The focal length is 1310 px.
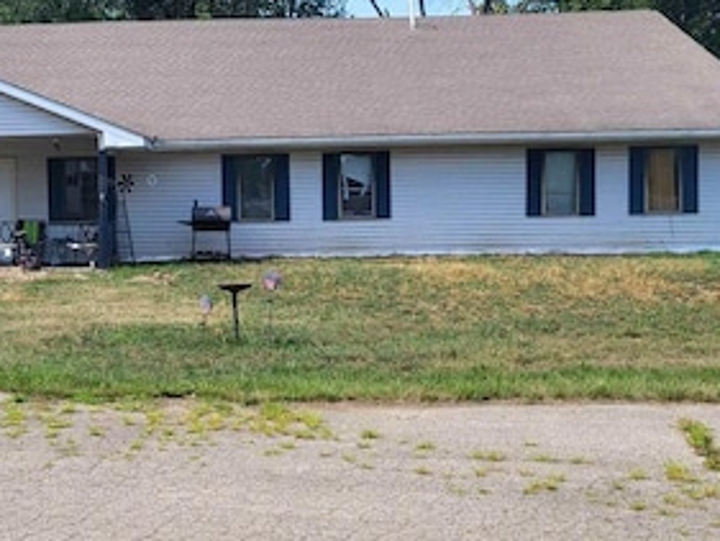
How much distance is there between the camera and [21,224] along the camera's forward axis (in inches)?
921

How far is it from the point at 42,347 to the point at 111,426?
170 inches

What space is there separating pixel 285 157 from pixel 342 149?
1055 millimetres

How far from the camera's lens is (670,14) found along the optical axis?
123 ft

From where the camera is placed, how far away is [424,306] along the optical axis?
56.6 ft

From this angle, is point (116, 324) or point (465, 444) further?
point (116, 324)

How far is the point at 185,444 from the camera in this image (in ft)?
26.9

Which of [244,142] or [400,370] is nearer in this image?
[400,370]

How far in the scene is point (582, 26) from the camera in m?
29.8

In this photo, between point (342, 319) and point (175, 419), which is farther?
point (342, 319)

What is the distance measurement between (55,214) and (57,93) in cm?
244

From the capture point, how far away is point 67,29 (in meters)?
29.0

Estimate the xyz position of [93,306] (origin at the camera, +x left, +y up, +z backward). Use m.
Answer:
(3.47, -0.46, -16.82)

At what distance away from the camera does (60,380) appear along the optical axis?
35.0ft

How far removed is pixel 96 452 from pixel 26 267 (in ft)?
49.1

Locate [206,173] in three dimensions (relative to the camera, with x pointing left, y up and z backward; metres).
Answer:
(2.88, 1.83, -24.41)

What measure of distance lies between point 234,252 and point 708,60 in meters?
10.8

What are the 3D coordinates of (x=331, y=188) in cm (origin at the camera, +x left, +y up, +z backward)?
(54, 154, -2471)

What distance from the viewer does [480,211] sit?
25.0 metres

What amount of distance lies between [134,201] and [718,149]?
10958 millimetres

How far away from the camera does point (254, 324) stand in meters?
15.0

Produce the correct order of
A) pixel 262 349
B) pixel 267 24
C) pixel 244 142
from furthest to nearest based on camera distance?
pixel 267 24 > pixel 244 142 > pixel 262 349

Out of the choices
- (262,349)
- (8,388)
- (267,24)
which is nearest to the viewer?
(8,388)
